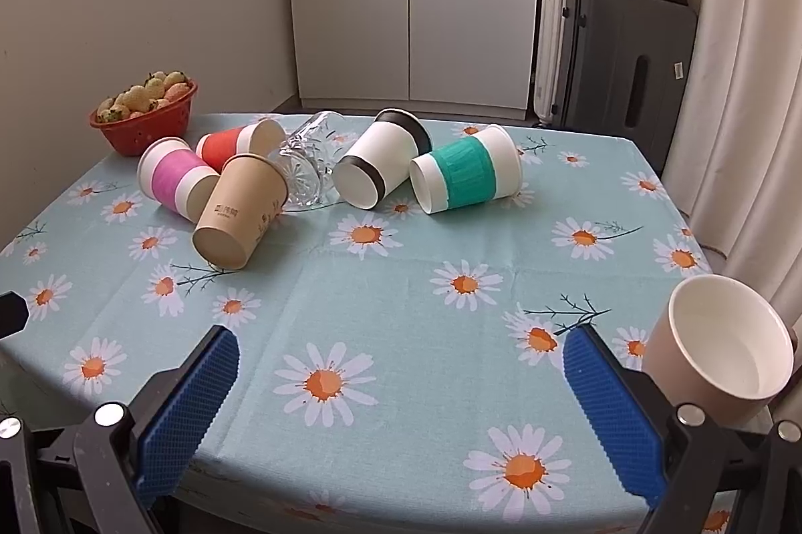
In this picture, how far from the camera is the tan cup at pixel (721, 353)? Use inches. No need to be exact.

around 8 inches

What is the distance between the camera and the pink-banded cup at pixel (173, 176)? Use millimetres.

around 363 millimetres

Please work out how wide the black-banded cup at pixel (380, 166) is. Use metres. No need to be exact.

around 0.06 metres

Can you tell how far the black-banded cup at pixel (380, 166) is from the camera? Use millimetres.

around 382 millimetres

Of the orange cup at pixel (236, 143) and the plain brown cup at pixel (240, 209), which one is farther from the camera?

the orange cup

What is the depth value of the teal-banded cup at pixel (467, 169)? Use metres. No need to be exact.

around 0.37 metres

